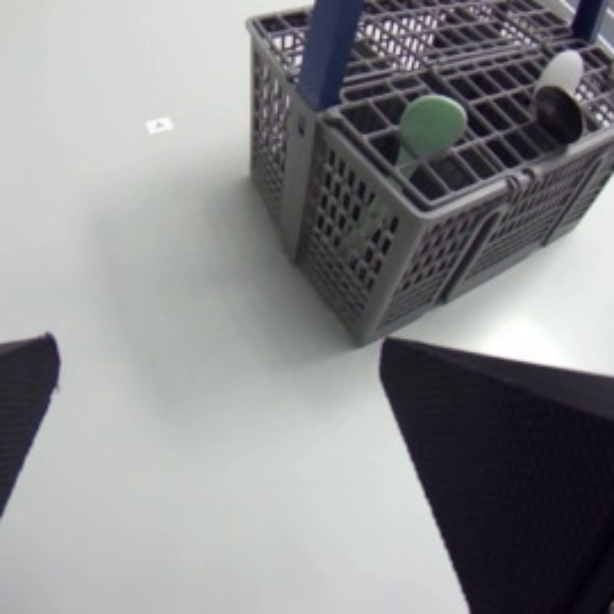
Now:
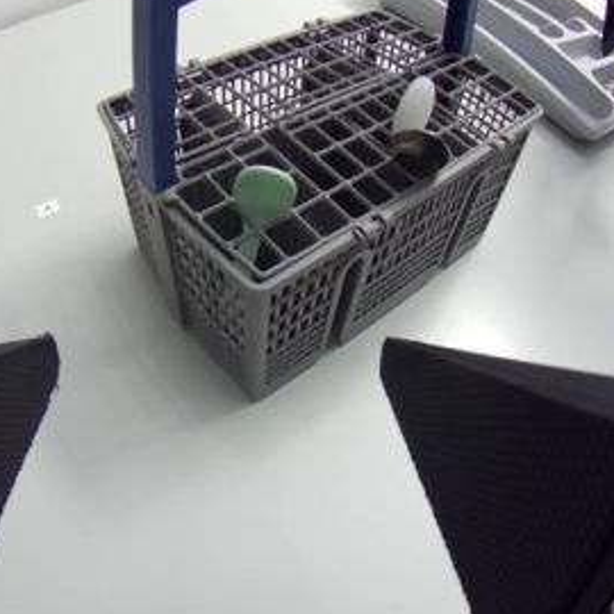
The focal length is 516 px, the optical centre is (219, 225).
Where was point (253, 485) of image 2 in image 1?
[347, 431]
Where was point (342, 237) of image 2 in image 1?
[498, 183]
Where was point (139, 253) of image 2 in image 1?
[251, 183]
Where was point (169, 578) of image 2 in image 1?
[248, 519]
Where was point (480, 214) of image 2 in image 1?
[586, 199]
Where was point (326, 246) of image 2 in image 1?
[486, 188]
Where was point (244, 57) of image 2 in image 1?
[390, 2]
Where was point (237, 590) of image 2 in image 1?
[317, 539]
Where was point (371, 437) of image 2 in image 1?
hidden
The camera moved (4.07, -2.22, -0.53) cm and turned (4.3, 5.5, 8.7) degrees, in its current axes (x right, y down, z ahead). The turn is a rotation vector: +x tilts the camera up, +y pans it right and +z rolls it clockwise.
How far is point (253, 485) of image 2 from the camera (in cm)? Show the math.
Same point in image 1: (347, 431)
Lens distortion: too large to triangulate
Depth ≈ 24.4 cm
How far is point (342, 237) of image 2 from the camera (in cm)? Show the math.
Same point in image 1: (498, 183)
Lens distortion: too large to triangulate
Depth ≈ 19.9 cm
